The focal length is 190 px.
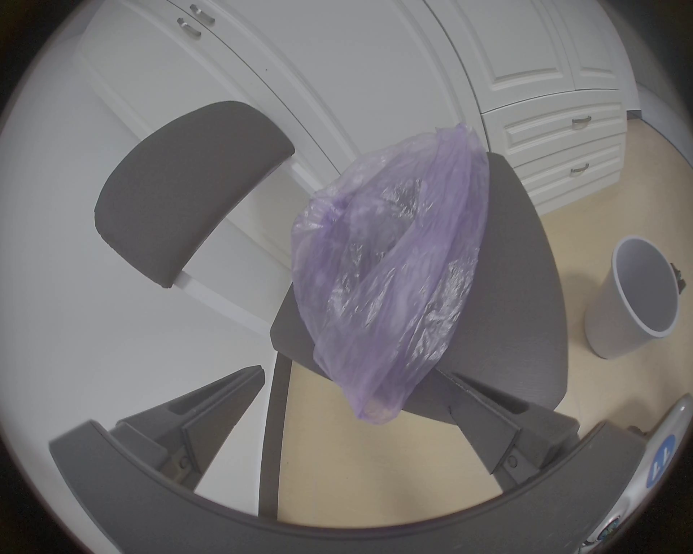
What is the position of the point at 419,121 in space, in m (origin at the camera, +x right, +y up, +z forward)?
(0.172, 0.367, 0.342)

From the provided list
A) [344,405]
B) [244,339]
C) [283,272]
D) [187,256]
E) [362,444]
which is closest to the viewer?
[187,256]

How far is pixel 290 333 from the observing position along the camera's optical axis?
263 mm

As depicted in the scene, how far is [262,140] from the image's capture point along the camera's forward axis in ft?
0.989

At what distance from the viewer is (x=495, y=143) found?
342mm

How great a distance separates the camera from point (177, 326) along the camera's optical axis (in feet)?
1.594

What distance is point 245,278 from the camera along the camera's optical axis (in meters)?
0.787

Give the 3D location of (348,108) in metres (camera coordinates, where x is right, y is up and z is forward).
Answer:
(0.005, 0.381, 0.331)

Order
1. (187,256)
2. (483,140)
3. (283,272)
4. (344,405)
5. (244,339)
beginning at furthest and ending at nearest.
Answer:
(283,272)
(244,339)
(344,405)
(483,140)
(187,256)

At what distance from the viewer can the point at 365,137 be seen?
38.2cm

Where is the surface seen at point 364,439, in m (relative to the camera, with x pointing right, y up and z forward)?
(0.055, -0.502, 0.467)

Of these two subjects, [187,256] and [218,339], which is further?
[218,339]

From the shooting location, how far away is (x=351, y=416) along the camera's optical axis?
53.6cm

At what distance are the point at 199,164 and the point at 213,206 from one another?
7.9 cm

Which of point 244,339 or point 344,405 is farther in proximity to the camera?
point 244,339

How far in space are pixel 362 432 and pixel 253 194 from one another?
80.7cm

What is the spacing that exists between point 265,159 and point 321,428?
81.9 centimetres

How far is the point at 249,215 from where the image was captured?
55.4 centimetres

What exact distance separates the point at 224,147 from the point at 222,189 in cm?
8.4

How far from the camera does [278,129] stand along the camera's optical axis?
32.7 centimetres

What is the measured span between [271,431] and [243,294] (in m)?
0.588

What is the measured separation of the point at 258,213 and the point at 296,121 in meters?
0.303
